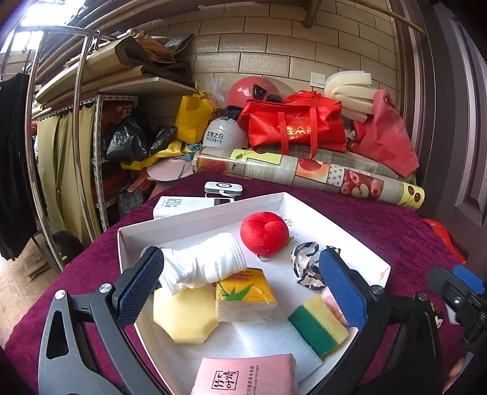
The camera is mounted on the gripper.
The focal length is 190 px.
Moving straight from the camera at a steady speed, which of the printed roll or the zebra-print scrunchie would be reached later? -> the printed roll
Printed on a clear overhead transparency and flipped over, which side of the green-and-yellow sponge near <318, 325> would the yellow tissue pack show up on, left or right? -> right
Trimming the picture strip by strip from its bottom, does the printed roll survive longer than the zebra-print scrunchie? -> yes
If you cut out the green-and-yellow sponge near <318, 325> and the yellow sponge near <183, 317> and pasted them in a row reversing their left-to-right order, which would be leftmost, the yellow sponge near <183, 317> or the green-and-yellow sponge near <318, 325>? -> the green-and-yellow sponge
With two side-by-side cameras at this spot, which would have the bigger pixel offset between views: the red plush fruit near <264, 232> or the yellow tissue pack? -> the yellow tissue pack
To slide the zebra-print scrunchie toward the yellow sponge near <183, 317>, which way should I push it, left or right, from the camera's view? -> left
